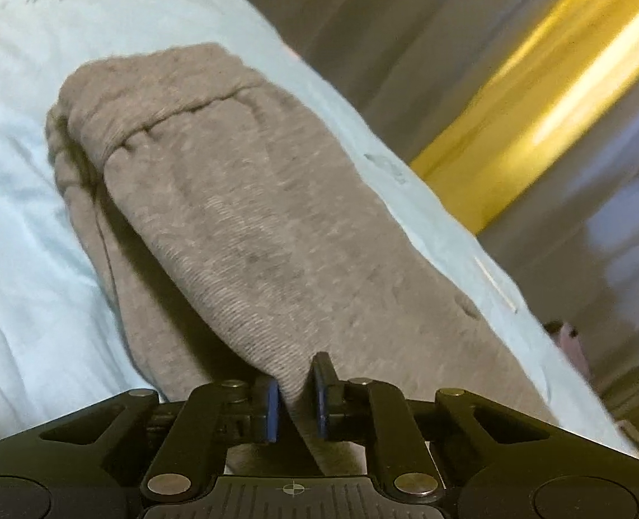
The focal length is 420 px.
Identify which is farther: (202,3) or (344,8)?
(344,8)

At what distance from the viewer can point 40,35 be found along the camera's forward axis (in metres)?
0.216

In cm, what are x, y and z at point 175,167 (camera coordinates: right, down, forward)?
(-5.8, -3.7, 15.9)

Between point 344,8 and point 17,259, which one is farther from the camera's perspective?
point 344,8

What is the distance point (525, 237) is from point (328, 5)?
2.931 ft

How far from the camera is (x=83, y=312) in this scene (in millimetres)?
156

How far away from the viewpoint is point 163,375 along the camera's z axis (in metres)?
0.145

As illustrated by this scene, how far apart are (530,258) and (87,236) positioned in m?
1.273

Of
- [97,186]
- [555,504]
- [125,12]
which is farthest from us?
[125,12]

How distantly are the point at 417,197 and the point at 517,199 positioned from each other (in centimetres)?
80.8

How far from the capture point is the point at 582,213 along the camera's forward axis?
3.491ft

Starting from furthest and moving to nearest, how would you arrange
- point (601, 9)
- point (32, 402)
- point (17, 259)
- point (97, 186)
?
point (601, 9), point (97, 186), point (17, 259), point (32, 402)

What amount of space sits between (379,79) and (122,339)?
1.116 metres

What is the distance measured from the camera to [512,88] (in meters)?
1.013

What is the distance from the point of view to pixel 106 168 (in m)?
0.149

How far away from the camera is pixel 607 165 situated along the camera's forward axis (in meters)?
0.979

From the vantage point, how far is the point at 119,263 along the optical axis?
0.525ft

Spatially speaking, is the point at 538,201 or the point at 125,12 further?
the point at 538,201

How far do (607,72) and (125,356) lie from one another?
1277 mm

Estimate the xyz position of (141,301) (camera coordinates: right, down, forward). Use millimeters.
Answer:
(-70, 17, 155)

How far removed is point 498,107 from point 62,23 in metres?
1.096

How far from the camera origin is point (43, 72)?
0.202 m

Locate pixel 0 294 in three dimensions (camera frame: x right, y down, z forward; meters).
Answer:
(-0.128, 0.014, 0.133)
